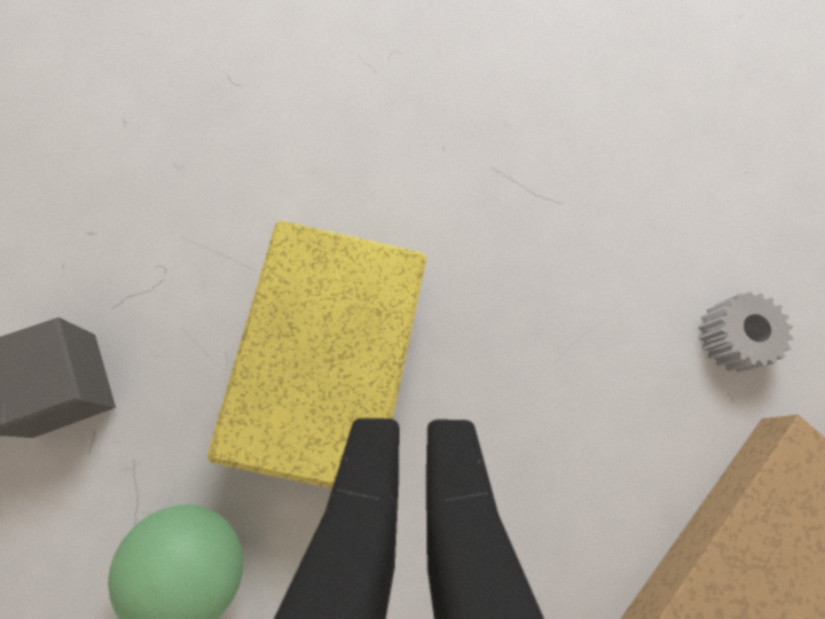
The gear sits 18.4 centimeters from the gripper's fingertips.
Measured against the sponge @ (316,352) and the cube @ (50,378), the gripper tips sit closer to the sponge.
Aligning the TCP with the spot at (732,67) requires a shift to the right.
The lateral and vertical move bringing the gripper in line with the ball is 7.4 centimeters to the left and 7.3 centimeters down.
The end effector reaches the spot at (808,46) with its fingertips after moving 20.7 centimeters to the right, 7.0 centimeters up and 24.7 centimeters forward.
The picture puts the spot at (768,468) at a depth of 22.3 centimeters.
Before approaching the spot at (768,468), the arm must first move 13.6 centimeters to the right and 7.5 centimeters down.
